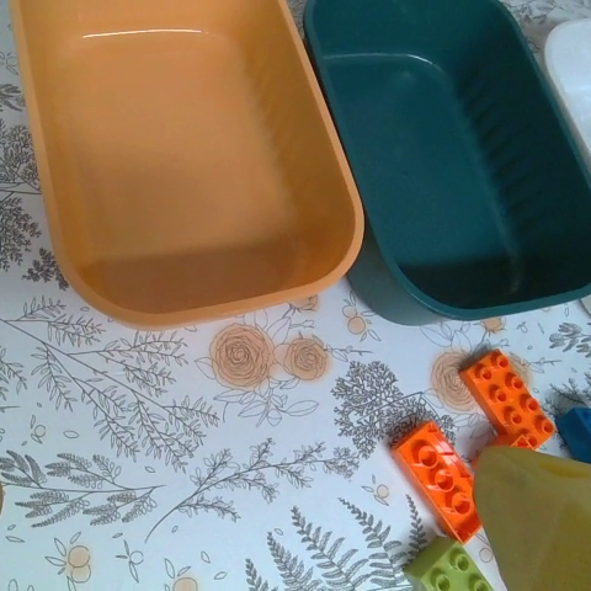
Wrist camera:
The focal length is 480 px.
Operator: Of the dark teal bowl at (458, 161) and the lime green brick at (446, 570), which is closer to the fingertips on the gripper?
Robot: The lime green brick.
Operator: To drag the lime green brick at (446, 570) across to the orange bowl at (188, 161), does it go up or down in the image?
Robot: Up.
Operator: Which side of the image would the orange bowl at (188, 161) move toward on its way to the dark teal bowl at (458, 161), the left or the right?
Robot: Right.
